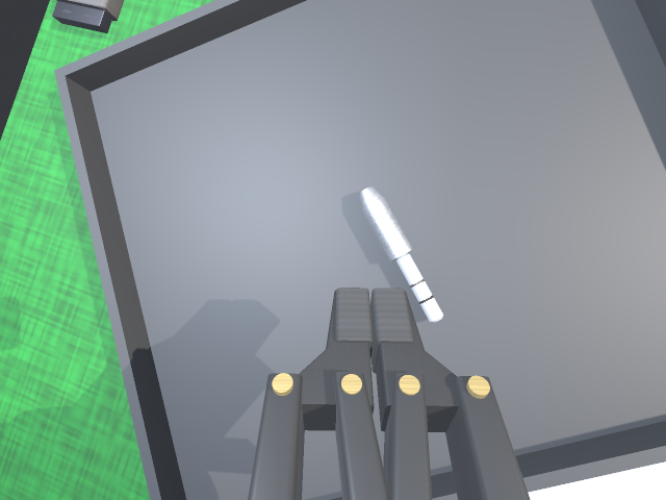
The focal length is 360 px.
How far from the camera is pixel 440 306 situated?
0.152 metres

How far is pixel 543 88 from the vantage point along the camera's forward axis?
0.500ft

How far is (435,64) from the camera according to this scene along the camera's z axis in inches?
6.32

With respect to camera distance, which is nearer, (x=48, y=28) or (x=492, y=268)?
(x=492, y=268)

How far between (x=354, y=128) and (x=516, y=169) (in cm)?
7.2

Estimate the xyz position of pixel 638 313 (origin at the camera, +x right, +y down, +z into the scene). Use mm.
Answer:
(120, 25, 140)

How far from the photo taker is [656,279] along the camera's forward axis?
0.460ft

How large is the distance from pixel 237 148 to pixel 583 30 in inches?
6.27

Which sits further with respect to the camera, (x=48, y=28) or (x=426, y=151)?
(x=48, y=28)

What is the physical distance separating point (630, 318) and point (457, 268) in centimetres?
6.8

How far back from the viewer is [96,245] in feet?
0.535

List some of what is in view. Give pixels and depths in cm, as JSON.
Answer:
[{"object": "tray", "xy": [468, 170], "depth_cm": 15.5}, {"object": "plug", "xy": [398, 248], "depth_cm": 14.6}]

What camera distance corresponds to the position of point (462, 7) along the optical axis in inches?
6.32

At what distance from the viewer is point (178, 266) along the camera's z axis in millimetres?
172

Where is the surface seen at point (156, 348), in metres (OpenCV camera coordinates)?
(-0.084, 0.047, 0.171)

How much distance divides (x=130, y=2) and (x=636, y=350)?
289 mm

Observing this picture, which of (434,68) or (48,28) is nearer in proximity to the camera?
(434,68)

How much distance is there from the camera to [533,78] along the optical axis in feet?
0.503
